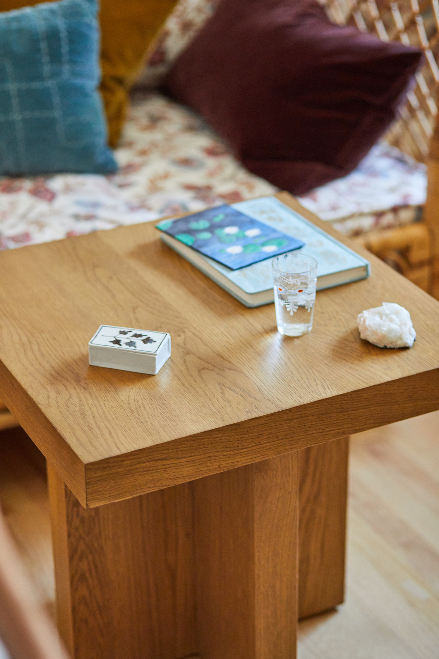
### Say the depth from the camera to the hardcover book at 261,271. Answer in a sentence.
Measured from the camera, the hardcover book at 261,271 is 165.2 centimeters away.

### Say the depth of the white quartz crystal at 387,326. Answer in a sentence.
Measured from the camera, the white quartz crystal at 387,326 is 149.7 centimeters away.

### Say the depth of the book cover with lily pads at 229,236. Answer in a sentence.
Measured from the camera, the book cover with lily pads at 229,236 is 175.3 centimeters away.

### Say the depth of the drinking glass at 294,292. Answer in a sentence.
Measured from the camera, the drinking glass at 294,292 is 151.0 centimeters away.

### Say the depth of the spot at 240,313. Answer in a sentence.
Measured from the camera, the spot at 240,313 is 160.1 centimeters away.

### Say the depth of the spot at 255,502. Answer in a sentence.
Measured from the camera, the spot at 255,502 is 153.8 centimeters away.

